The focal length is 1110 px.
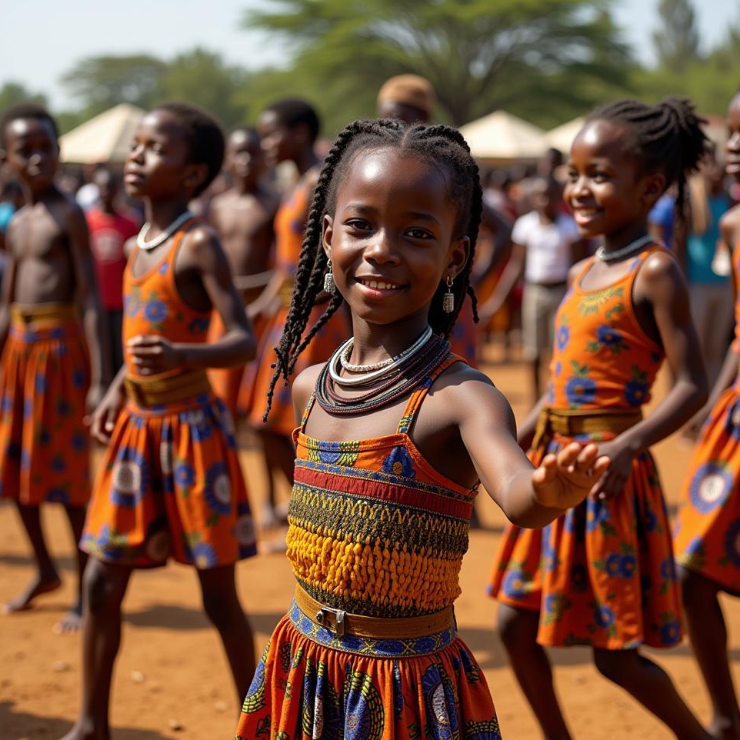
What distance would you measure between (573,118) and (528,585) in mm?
43441

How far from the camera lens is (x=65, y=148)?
49.0 ft

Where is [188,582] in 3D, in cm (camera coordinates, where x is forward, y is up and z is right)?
(580, -112, -95)

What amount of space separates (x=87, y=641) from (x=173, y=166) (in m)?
1.59

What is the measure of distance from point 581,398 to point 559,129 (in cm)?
1793

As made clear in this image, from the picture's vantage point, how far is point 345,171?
2.33m

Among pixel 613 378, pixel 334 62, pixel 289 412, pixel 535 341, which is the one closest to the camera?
pixel 613 378

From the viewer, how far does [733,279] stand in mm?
3979

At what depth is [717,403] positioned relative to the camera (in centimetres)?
388

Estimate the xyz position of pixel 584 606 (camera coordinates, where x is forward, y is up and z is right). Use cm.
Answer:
(327, -70, 63)

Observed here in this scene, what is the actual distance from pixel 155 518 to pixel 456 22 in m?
43.9

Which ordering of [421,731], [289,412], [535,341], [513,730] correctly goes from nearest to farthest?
1. [421,731]
2. [513,730]
3. [289,412]
4. [535,341]

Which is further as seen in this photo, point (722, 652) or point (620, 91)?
point (620, 91)

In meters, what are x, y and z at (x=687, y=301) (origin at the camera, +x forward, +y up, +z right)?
(3.26, 0.20, 0.94)

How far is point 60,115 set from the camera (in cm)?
7911

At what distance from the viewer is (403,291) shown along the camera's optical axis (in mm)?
2161

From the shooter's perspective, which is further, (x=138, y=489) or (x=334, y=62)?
(x=334, y=62)

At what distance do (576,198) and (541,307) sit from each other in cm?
651

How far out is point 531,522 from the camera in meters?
1.82

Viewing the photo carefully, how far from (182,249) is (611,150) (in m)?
1.43

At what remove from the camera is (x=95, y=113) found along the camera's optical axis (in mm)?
75225

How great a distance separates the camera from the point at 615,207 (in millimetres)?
3368

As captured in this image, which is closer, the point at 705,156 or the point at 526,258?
the point at 705,156
